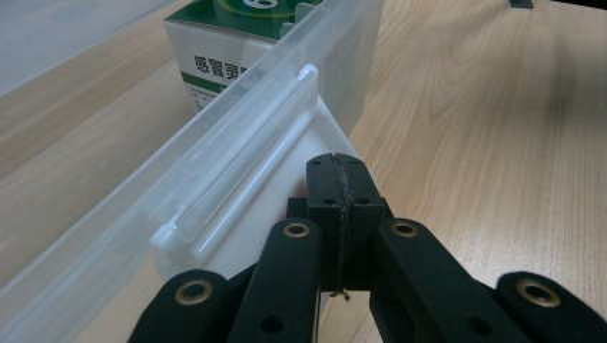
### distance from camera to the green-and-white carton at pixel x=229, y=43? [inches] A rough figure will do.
approx. 6 inches

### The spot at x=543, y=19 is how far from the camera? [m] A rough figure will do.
approx. 0.30 meters

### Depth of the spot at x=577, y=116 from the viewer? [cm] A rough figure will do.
approx. 22 centimeters

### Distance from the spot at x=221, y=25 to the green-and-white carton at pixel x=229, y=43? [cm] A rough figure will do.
approx. 1 centimeter

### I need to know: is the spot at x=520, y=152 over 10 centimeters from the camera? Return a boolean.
true

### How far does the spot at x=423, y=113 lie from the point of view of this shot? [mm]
approx. 222 millimeters

